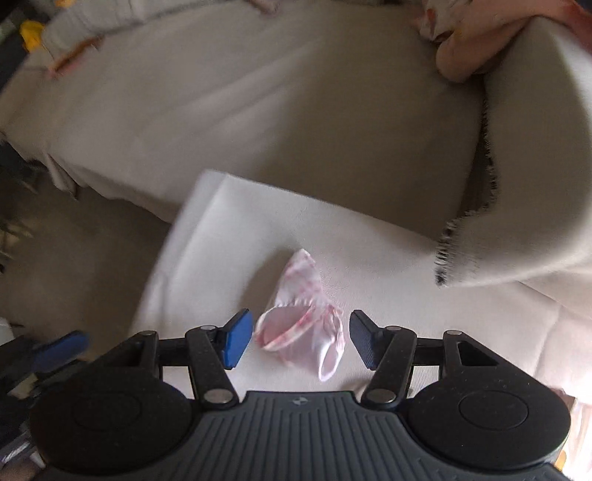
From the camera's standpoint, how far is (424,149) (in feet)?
0.946

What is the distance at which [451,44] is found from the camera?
0.873 ft

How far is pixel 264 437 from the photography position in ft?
0.145

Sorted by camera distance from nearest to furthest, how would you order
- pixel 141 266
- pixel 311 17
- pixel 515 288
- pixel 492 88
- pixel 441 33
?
pixel 515 288 < pixel 492 88 < pixel 441 33 < pixel 311 17 < pixel 141 266

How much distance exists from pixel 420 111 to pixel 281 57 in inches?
9.29

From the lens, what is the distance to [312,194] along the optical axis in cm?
29.5

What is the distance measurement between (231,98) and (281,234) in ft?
0.878

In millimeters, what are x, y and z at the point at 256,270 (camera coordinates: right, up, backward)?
(-34, -17, -217)

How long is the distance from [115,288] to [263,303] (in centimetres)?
91.5

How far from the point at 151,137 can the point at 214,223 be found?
27.7cm

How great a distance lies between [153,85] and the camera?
1.390ft

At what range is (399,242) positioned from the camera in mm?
202

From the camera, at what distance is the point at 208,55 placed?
41.0 cm

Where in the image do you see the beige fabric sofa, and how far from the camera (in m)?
[259, 111], 0.341 m

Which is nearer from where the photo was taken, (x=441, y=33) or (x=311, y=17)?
(x=441, y=33)

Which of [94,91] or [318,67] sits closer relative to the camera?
[318,67]

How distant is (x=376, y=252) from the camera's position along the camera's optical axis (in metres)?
0.203

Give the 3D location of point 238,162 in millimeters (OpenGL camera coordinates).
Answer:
(-76, 109, -330)
